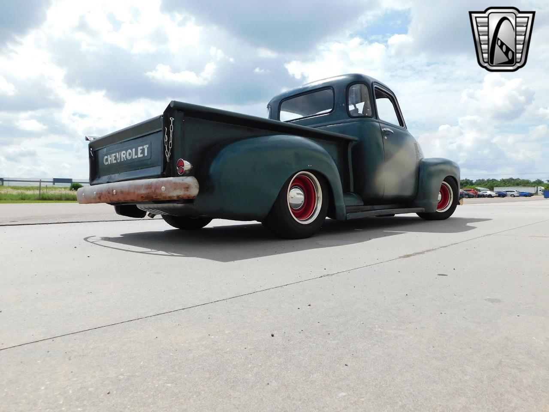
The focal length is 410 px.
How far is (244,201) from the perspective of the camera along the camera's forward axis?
4.12 m

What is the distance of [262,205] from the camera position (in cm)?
428

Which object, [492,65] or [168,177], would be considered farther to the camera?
[492,65]

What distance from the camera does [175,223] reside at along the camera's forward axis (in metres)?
6.13

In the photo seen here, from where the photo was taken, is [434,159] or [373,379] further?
[434,159]

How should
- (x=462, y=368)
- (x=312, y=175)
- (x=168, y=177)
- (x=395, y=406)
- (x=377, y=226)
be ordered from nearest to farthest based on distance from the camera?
(x=395, y=406) → (x=462, y=368) → (x=168, y=177) → (x=312, y=175) → (x=377, y=226)

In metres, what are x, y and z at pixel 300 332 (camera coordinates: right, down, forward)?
(0.12, 0.56, 1.83)

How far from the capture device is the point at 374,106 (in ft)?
20.4

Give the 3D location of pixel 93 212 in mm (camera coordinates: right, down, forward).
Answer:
(-4227, 145, 9586)

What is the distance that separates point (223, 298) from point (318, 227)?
2.83m

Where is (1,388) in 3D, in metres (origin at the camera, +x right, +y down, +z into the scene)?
(-0.88, 0.59, 1.33)

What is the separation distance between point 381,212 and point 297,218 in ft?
6.04

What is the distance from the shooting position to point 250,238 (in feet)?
16.4

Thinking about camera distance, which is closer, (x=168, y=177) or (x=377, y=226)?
(x=168, y=177)

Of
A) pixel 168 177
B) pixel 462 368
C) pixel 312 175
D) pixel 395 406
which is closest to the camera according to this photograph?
pixel 395 406

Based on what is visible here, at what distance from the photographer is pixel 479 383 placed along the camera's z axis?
1.39 m

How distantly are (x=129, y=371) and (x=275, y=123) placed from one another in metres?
3.50

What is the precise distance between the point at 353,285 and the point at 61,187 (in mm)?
24052

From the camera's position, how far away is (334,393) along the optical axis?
1.33 metres

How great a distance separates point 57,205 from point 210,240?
31.6ft

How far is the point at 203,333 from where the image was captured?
1.80 meters

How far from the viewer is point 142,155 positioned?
444 centimetres

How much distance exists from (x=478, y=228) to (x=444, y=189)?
184 cm
